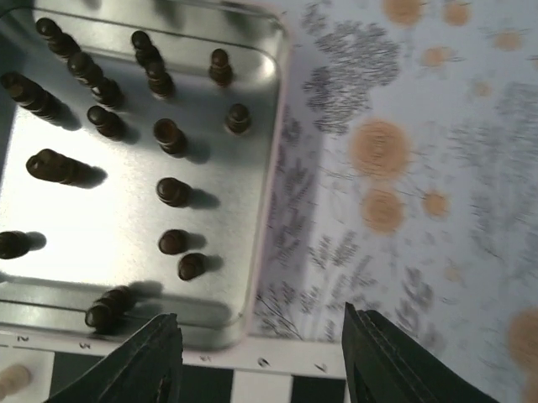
Query: how far ahead along the gripper direction is the dark brown pawn at pixel (10, 243)
Give it in centimetres. Reply in plain English.
Result: Close to 9.9 centimeters.
Query: Estimate the left/right move needed to align the gripper with the shiny metal tray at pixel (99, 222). Give it in centimetres. Reply in plain English.
Result: Best guess: 10.7 centimeters left.
Query: Where is the dark brown pawn at pixel (10, 243) left-right relative to the gripper fingers, and how far (centimetres)? Reply in plain English.
Result: Close to 14.8 centimeters left.
